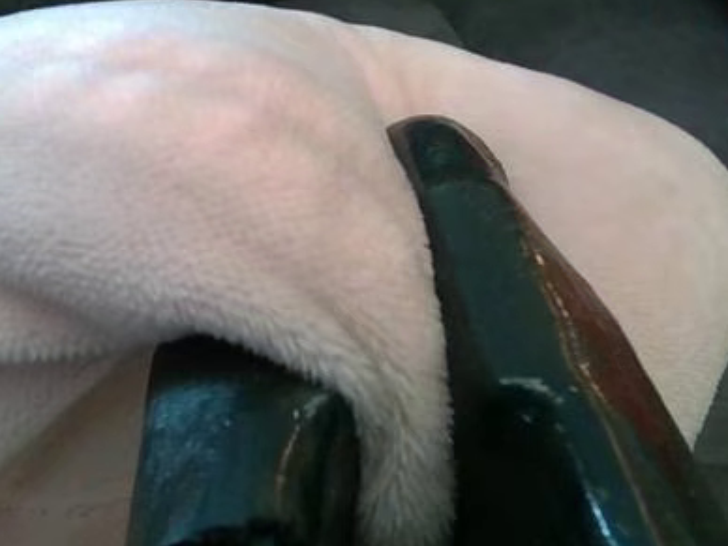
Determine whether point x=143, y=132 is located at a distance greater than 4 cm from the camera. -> Yes
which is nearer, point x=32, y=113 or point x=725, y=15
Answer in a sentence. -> Point x=32, y=113 is closer to the camera.
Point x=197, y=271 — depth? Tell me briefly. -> 5 cm.
